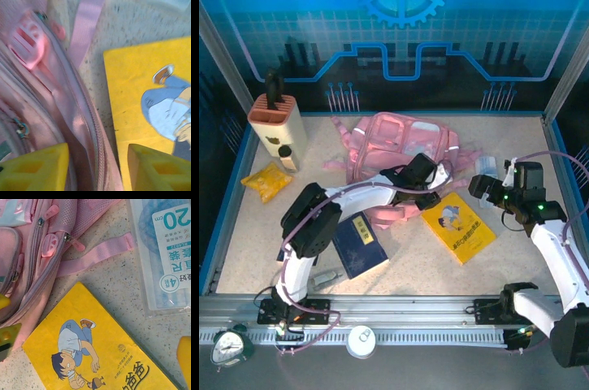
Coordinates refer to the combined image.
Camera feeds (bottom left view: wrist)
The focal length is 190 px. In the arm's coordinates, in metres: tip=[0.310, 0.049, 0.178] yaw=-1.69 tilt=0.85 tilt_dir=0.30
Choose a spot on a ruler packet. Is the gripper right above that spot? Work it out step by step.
Ruler packet: at (176, 237)
Spot straight below the gripper: (138, 338)
Error right in the picture ≈ 0.060 m
Error up in the picture ≈ 0.123 m
Picture right, in the arm's axes = (cos(yaw), sin(yaw)) = (cos(-1.69), sin(-1.69)) = (-0.119, -0.993)
Picture up, in the arm's axes = (-sin(yaw), cos(yaw)) = (0.993, -0.119)
Move = error right × picture right + error up × picture up = 0.060 × (-0.119, -0.993) + 0.123 × (0.993, -0.119) = (0.115, -0.074) m
New position = tip + move = (0.310, 0.049) + (0.115, -0.074) = (0.425, -0.025) m
Distance to move = √(0.115² + (-0.074)²) = 0.137 m
Lined up (within 0.02 m)? 0.137 ≥ 0.02, so no
